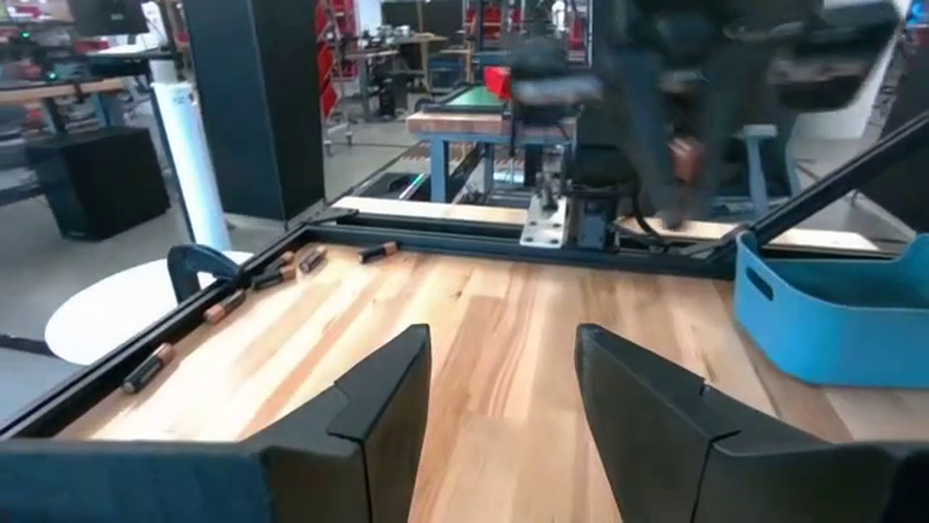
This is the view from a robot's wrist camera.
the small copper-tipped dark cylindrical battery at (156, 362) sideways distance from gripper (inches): left: 10.5
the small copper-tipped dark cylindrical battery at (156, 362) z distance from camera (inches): 15.0
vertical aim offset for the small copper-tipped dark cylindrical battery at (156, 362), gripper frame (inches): down: 5.9
